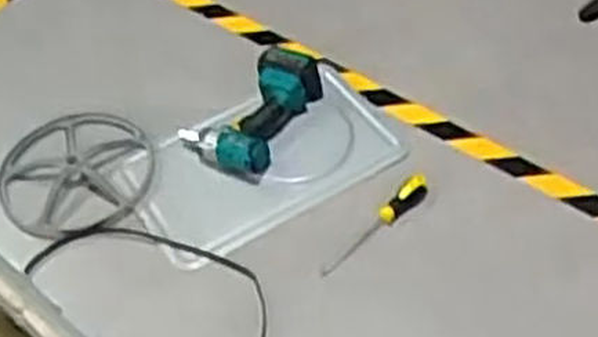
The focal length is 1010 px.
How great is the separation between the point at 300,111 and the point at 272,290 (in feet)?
1.185

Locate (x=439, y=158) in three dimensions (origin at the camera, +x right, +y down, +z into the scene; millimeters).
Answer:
(234, -18, 1701)

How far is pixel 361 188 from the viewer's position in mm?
1670

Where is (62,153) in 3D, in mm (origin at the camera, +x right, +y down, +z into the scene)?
(-418, -25, 1780)

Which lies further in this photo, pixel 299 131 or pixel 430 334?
pixel 299 131

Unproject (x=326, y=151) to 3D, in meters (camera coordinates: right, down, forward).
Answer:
(0.047, -0.030, 1.729)

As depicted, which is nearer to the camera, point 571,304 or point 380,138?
point 571,304

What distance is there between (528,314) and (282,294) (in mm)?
367

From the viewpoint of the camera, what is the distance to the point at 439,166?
66.61 inches

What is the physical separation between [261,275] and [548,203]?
0.477 meters

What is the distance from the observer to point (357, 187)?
166.6 centimetres

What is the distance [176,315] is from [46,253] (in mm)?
263

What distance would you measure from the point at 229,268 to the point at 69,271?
254 mm

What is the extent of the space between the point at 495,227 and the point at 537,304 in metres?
0.152

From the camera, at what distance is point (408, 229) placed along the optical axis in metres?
1.627

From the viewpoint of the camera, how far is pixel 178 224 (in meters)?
1.666

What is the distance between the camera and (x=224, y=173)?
5.591 feet

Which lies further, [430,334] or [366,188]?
[366,188]

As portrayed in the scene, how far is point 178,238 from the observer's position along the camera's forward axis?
5.421 ft

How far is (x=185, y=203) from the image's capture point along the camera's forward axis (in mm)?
1690

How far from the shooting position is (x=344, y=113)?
177.4 cm
